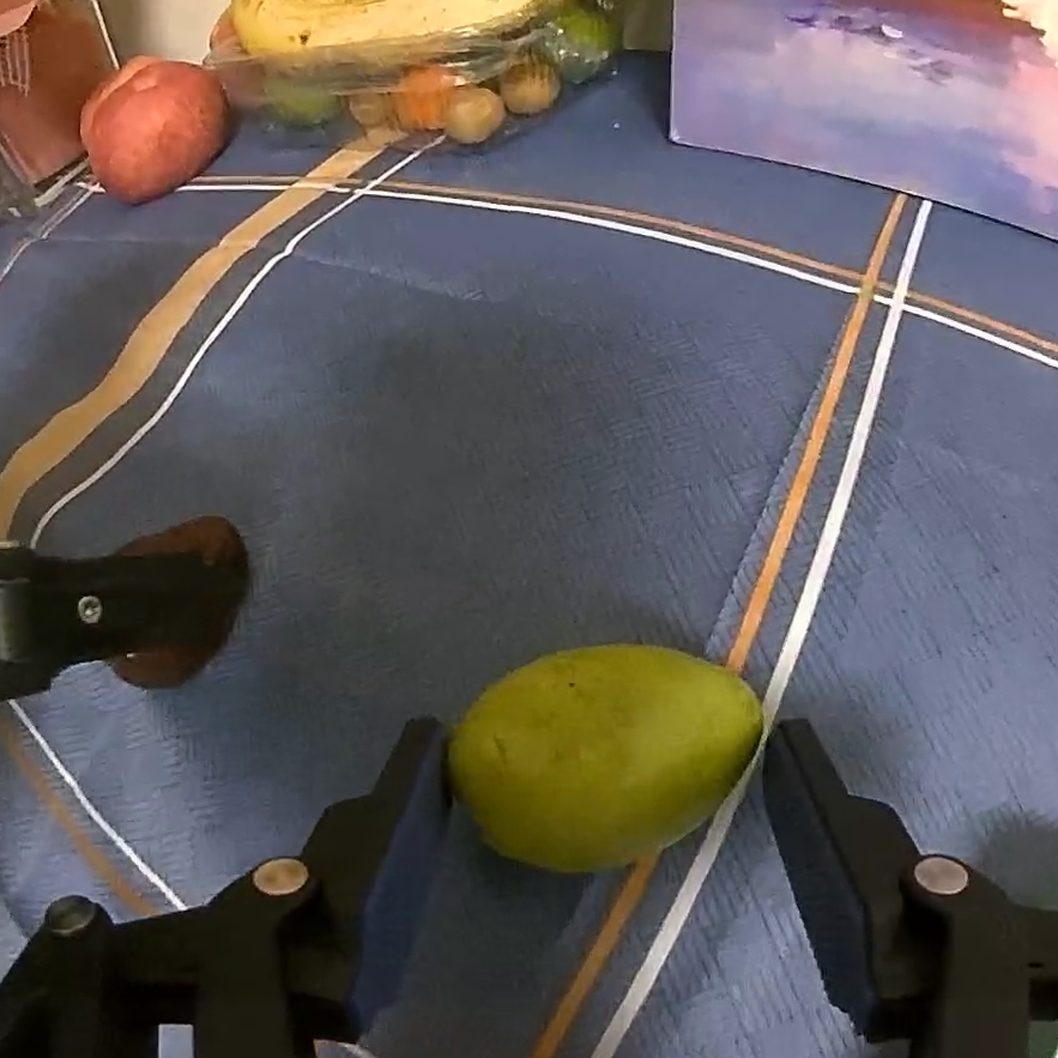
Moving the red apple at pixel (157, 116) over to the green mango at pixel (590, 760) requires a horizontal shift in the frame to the right.
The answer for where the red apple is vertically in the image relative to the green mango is up.
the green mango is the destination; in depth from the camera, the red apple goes closer
